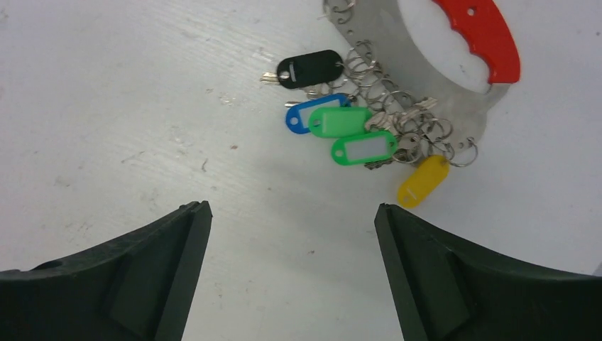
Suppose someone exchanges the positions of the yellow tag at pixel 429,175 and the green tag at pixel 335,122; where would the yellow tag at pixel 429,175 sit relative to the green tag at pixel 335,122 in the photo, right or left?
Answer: left
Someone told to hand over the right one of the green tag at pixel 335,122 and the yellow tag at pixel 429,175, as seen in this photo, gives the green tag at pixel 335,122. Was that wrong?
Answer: yes
